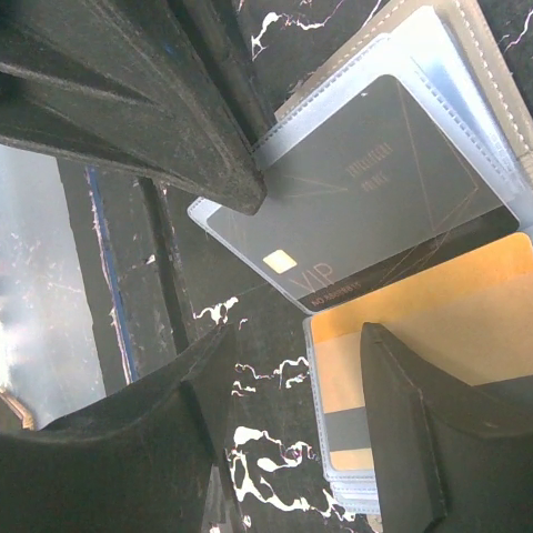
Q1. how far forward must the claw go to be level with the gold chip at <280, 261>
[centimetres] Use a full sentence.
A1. Ignoring sideways offset, the gold chip at <280, 261> is ahead of the fingertips along the tool axis by 2.7 centimetres.

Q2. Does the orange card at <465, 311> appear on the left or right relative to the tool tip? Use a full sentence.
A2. In this image, the orange card at <465, 311> sits on the gripper's right.

